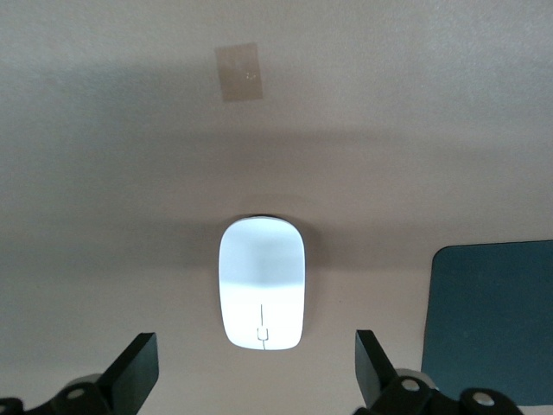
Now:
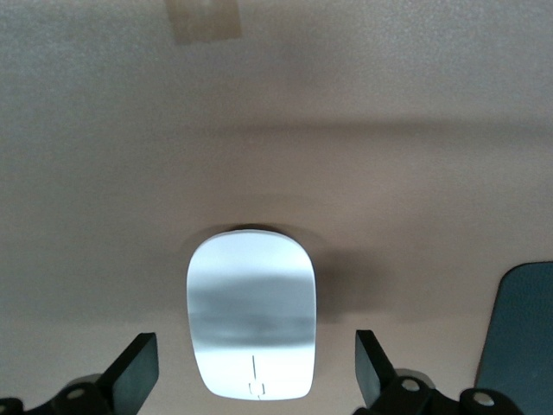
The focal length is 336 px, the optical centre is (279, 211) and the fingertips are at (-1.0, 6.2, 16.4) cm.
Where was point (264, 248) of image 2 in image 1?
[272, 229]
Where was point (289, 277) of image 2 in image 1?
[287, 250]
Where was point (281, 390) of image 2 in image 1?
[279, 337]
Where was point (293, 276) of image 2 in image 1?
[290, 249]
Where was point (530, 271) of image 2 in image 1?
[452, 251]
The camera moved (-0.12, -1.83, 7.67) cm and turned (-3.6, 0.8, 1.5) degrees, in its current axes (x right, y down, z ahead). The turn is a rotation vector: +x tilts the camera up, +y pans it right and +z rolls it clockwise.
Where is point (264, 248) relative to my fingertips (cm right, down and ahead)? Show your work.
Match in image 1: (272, 229)
Lens distortion: small
Corrected for the turn = (272, 229) rotated by (3.6, -0.8, -1.5) degrees = (268, 208)
Parallax in y = 208 − 248 = -40 px
Pixels from centre = 208 − 211 = -3 px
Depth = (focal length × move down − pixels from centre × move ahead) ÷ parallax = (336 × (-1.83) − (-3) × 7.67) ÷ (-40) = (-614.88 − (-23.01)) ÷ (-40) = -591.87 ÷ (-40) = 14.8 cm
Right of the camera = (x − centre x) × depth ÷ focal length = (264 − 279) × 14.8 ÷ 336 = -0.7 cm
Down from the camera = (y − centre y) × depth ÷ focal length = (248 − 211) × 14.8 ÷ 336 = 1.6 cm
From the fingertips = (right, down, depth) − fingertips = (-0.7, 1.6, 14.8) − (-1.0, 6.2, 16.4) = (0.3, -4.6, -1.6) cm
Between the fingers? no
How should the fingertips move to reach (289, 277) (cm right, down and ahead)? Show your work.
Match in image 1: (287, 250)
Lens distortion: small
Corrected for the turn = (287, 250) rotated by (3.6, -0.8, -1.5) degrees = (283, 229)
Parallax in y = 229 − 277 = -48 px
Pixels from centre = 229 − 211 = 18 px
Depth = (focal length × move down − pixels from centre × move ahead) ÷ parallax = (336 × (-1.83) − 18 × 7.67) ÷ (-48) = (-614.88 − 138.06) ÷ (-48) = -752.94 ÷ (-48) = 15.7 cm
Right of the camera = (x − centre x) × depth ÷ focal length = (289 − 279) × 15.7 ÷ 336 = 0.5 cm
Down from the camera = (y − centre y) × depth ÷ focal length = (277 − 211) × 15.7 ÷ 336 = 3.1 cm
From the fingertips = (right, down, depth) − fingertips = (0.5, 3.1, 15.7) − (-1.0, 6.2, 16.4) = (1.5, -3.1, -0.7) cm
Between the fingers? no
